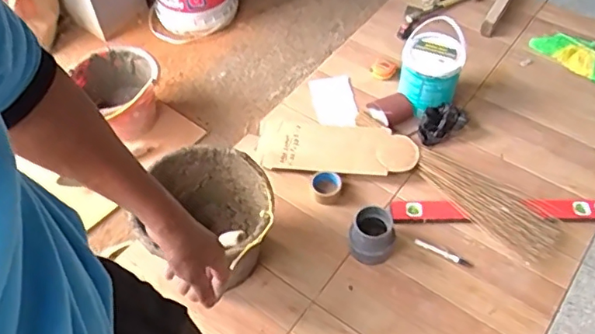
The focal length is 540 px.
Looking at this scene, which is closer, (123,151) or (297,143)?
(123,151)

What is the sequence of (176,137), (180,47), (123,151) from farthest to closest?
(180,47) → (176,137) → (123,151)

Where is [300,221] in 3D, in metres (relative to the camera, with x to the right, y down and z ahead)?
(0.007, 0.148, 1.459)

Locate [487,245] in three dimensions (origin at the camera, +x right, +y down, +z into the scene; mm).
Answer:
(497, 204, 1408)

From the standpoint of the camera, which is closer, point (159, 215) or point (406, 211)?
point (159, 215)

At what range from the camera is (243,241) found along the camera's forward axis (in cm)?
113.1

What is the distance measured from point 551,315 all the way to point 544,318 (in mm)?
23

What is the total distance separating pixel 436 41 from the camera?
1.617 m

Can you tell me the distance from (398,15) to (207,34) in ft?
2.296

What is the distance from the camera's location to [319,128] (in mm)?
1609

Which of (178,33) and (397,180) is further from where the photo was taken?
(178,33)

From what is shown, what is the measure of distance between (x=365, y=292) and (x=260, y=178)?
1.288 feet

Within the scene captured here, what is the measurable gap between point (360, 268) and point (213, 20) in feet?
3.524

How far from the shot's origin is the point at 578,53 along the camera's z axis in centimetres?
183.4

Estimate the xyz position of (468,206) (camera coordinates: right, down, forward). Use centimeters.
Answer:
(45.9, 10.5, 144.1)

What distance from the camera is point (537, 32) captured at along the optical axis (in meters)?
2.029

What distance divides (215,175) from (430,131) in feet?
2.221

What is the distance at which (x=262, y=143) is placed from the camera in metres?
1.600

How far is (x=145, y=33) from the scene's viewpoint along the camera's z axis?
6.523ft

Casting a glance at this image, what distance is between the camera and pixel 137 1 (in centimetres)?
195.9

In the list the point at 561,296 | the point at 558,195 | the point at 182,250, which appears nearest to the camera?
the point at 182,250

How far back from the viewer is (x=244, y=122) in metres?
1.689

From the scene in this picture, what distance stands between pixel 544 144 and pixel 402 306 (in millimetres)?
710
